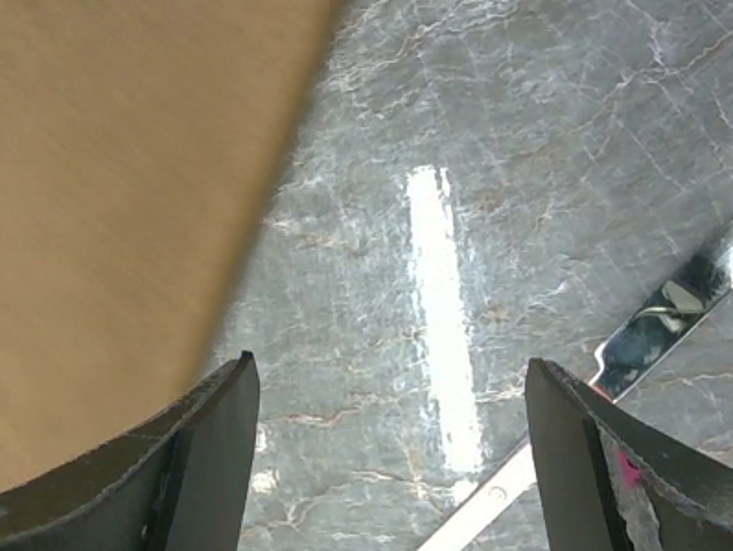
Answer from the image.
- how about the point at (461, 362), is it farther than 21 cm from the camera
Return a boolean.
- true
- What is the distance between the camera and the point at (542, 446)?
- Approximately 13.4 cm.
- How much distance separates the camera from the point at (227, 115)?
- Somewhere near 29.6 cm.
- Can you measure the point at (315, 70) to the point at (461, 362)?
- approx 12.5 cm
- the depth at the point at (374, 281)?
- Approximately 28.5 cm.
